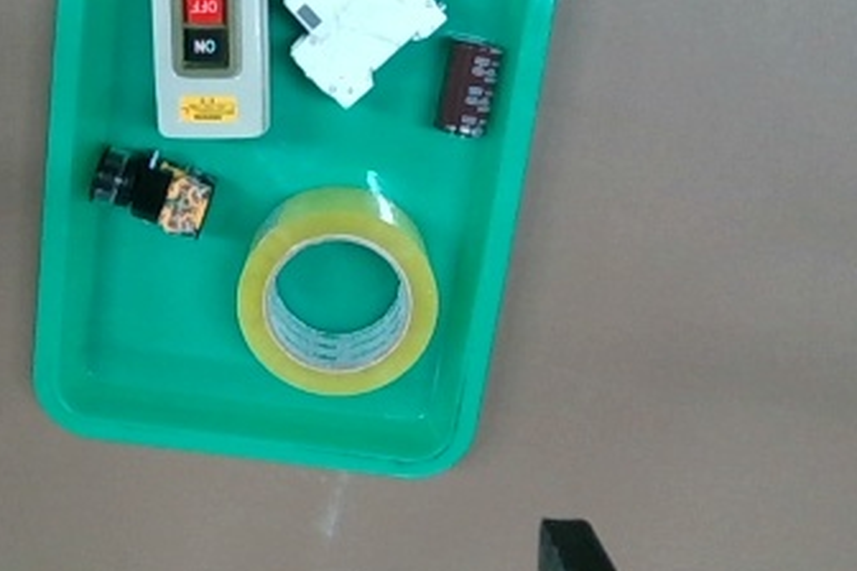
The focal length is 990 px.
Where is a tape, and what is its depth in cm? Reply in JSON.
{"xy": [332, 363], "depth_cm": 56.7}
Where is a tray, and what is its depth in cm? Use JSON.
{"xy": [144, 360], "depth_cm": 61.3}
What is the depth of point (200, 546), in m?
0.645
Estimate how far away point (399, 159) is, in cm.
57.7
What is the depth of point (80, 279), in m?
0.586
